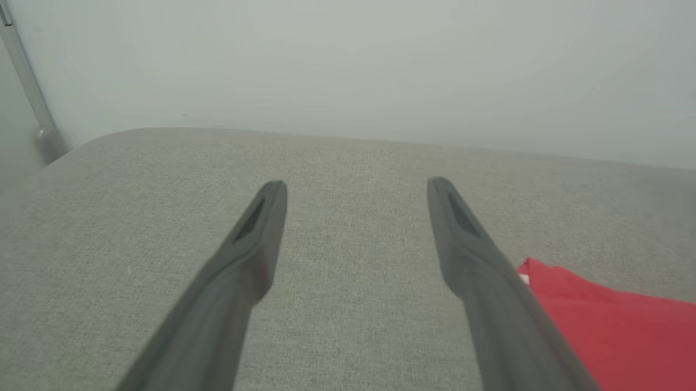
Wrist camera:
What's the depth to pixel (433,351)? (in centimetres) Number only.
23.0

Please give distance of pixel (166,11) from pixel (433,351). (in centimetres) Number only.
63.5

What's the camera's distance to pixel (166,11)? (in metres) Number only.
0.575

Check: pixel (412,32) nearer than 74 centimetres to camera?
yes

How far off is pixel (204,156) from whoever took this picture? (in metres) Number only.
0.423

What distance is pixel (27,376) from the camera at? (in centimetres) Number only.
21.7

